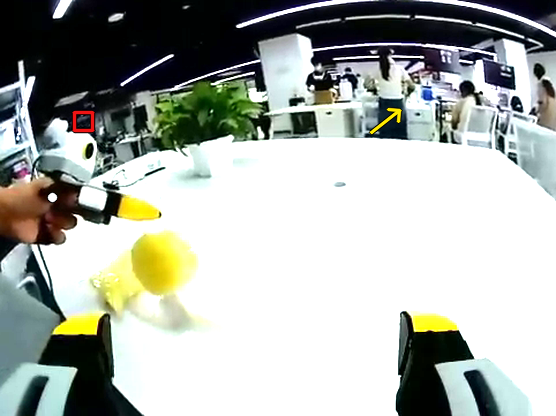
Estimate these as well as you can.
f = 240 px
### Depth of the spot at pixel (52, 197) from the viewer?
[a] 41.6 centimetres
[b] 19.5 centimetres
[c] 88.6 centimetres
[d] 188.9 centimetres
b

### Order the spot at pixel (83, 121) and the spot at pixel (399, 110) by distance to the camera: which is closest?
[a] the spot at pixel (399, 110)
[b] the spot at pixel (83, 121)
a

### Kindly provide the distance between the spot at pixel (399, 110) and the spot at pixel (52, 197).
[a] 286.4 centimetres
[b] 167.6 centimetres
a

